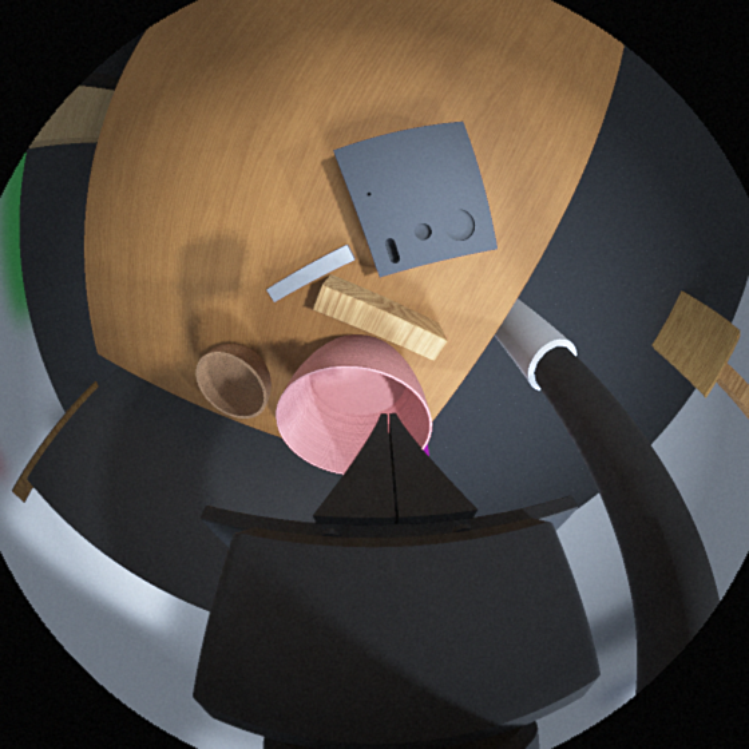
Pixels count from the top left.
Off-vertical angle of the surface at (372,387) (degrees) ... 90
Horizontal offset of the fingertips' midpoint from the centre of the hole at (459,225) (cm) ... 10.9
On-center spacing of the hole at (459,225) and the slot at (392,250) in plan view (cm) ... 6.8
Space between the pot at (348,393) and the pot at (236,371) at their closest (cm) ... 3.8
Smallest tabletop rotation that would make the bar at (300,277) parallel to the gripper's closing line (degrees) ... 24
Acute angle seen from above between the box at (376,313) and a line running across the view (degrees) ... 25
